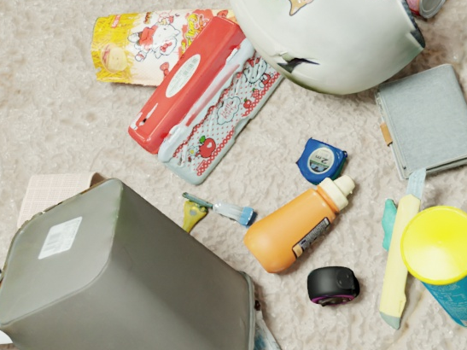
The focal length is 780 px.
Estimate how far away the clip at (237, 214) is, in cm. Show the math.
Endpoints: (213, 203), (253, 223)
Real size ≈ 5.5 cm
Size in pixels = √((253 - 213)² + (223 - 203)²) = 45 px
Depth = focal length · real size / size in pixels = 780 · 5.5 / 45 = 95.3 cm
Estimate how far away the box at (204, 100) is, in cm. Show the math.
Endpoints: (251, 43), (159, 160)
Real size ≈ 19.4 cm
Size in pixels = √((251 - 159)² + (160 - 43)²) = 149 px
Depth = focal length · real size / size in pixels = 780 · 19.4 / 149 = 101.6 cm
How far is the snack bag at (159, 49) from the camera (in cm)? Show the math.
Endpoints: (94, 27), (235, 20)
Real size ≈ 19.6 cm
Size in pixels = √((235 - 94)² + (27 - 20)²) = 141 px
Depth = focal length · real size / size in pixels = 780 · 19.6 / 141 = 108.4 cm
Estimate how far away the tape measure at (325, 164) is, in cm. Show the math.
Endpoints: (300, 156), (340, 175)
Real size ≈ 5.5 cm
Size in pixels = √((340 - 300)² + (175 - 156)²) = 44 px
Depth = focal length · real size / size in pixels = 780 · 5.5 / 44 = 97.5 cm
